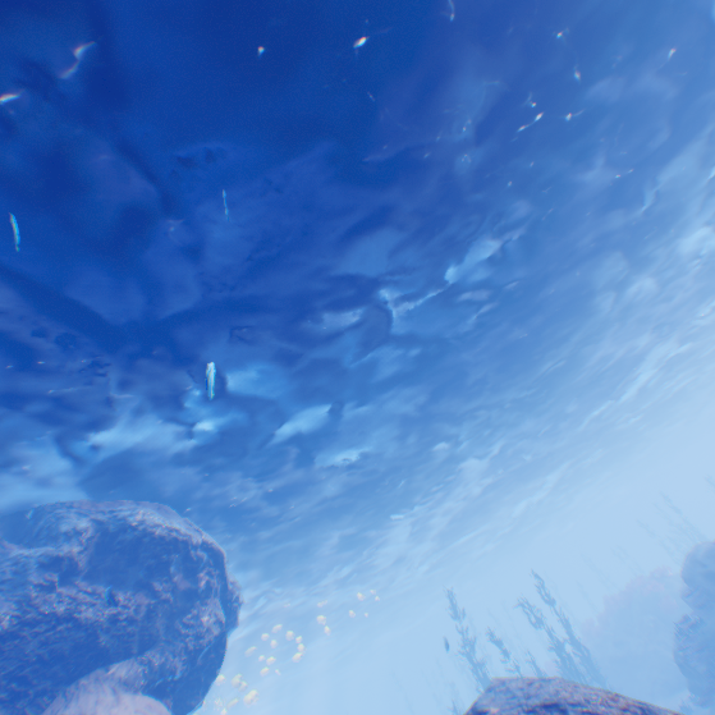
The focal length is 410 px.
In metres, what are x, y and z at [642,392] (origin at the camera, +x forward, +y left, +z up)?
(26.83, -19.33, -2.32)

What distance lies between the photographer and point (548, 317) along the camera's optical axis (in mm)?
14386

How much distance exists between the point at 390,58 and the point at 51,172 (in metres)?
5.28

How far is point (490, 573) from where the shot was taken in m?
60.9

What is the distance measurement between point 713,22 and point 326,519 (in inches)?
795

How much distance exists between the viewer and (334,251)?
861cm

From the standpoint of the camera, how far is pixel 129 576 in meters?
9.67

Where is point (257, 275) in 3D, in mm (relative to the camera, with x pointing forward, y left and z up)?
(8281, 1979, 1651)

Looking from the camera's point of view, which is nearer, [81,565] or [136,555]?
[81,565]

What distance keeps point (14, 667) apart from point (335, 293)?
29.9 ft

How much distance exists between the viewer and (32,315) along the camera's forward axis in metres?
7.09

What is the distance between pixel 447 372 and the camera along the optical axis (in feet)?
46.4

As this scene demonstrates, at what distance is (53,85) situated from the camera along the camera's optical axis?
516 centimetres

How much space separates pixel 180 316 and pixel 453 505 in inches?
905

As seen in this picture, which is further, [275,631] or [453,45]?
[275,631]

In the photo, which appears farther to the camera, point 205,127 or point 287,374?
point 287,374

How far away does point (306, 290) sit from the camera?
906 cm

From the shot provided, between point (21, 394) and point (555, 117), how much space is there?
1210cm

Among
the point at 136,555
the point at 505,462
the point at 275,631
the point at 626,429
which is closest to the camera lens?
the point at 136,555

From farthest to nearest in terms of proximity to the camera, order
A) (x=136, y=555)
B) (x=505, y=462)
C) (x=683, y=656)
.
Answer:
1. (x=505, y=462)
2. (x=683, y=656)
3. (x=136, y=555)

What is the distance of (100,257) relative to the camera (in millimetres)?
6854

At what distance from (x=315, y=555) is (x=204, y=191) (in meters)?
19.8

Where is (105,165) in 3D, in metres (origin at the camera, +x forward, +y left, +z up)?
(5.97, 3.59, 2.76)
